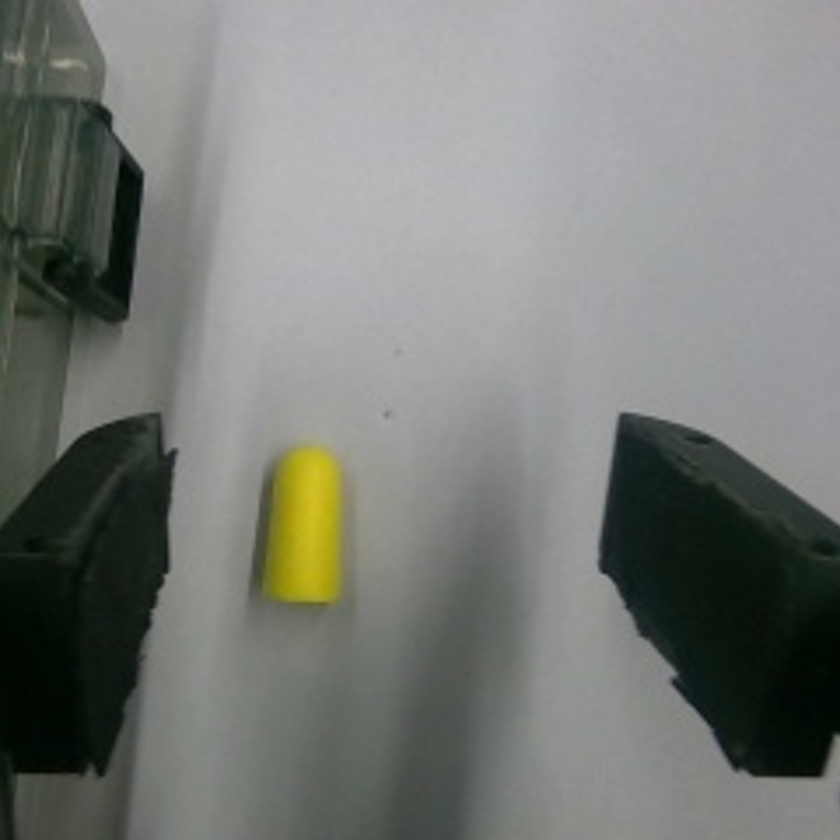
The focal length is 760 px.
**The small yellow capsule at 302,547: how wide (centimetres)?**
1.1 centimetres

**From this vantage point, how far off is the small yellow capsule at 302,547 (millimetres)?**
118 millimetres

